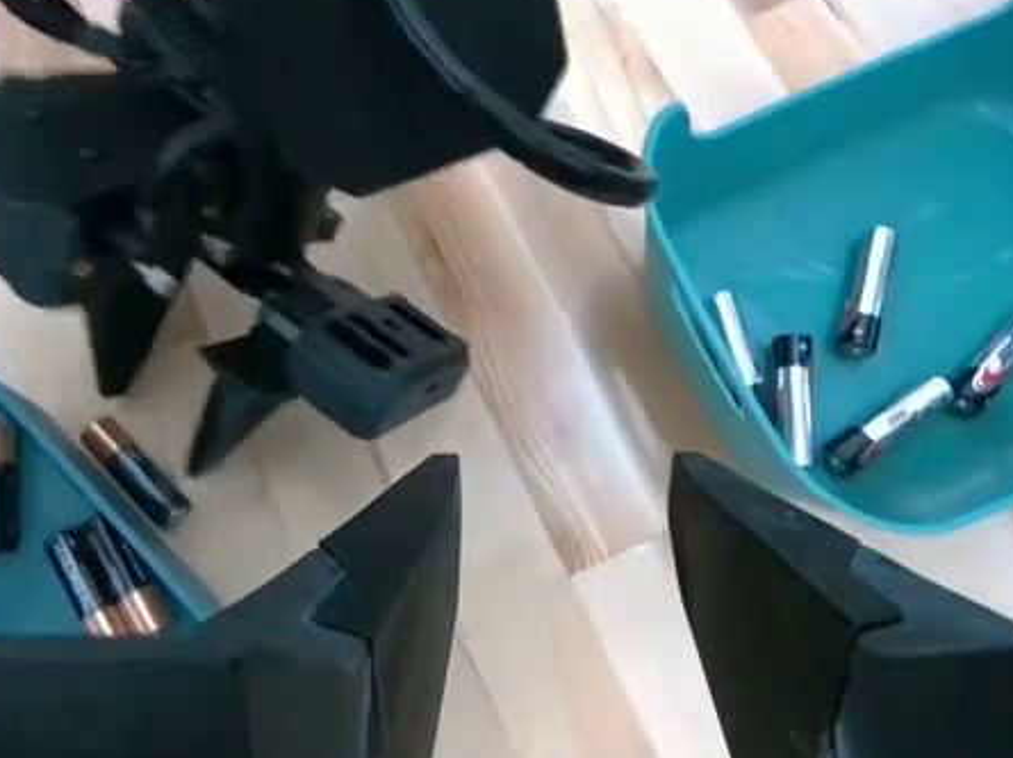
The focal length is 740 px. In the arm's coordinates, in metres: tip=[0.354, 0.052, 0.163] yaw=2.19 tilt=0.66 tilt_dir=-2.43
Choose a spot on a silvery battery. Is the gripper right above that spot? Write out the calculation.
Silvery battery: at (977, 381)
Where the gripper would land: (554, 544)
Gap right in the image ≈ 0.156 m
Gap up in the image ≈ 0.057 m
Image right, in the arm's axes = (cos(yaw), sin(yaw)) = (cos(2.19), sin(2.19)) = (-0.580, 0.814)
Image up, in the arm's axes = (-sin(yaw), cos(yaw)) = (-0.814, -0.580)
Move = gap right × image right + gap up × image up = 0.156 × (-0.580, 0.814) + 0.057 × (-0.814, -0.580) = (-0.137, 0.094) m
Target = tip + move = (0.354, 0.052) + (-0.137, 0.094) = (0.217, 0.146) m
Distance to move = √((-0.137)² + 0.094²) = 0.166 m
Lined up (within 0.02 m)? 0.166 ≥ 0.02, so no
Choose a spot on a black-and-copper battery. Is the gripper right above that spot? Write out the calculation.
Black-and-copper battery: at (149, 485)
Where the gripper would land: (554, 544)
Gap right in the image ≈ -0.150 m
Gap up in the image ≈ 0.021 m
Image right, in the arm's axes = (cos(yaw), sin(yaw)) = (cos(2.19), sin(2.19)) = (-0.580, 0.814)
Image up, in the arm's axes = (-sin(yaw), cos(yaw)) = (-0.814, -0.580)
Move = gap right × image right + gap up × image up = -0.150 × (-0.580, 0.814) + 0.021 × (-0.814, -0.580) = (0.070, -0.134) m
Target = tip + move = (0.354, 0.052) + (0.070, -0.134) = (0.424, -0.082) m
Distance to move = √(0.070² + (-0.134)²) = 0.151 m
Lined up (within 0.02 m)? 0.151 ≥ 0.02, so no
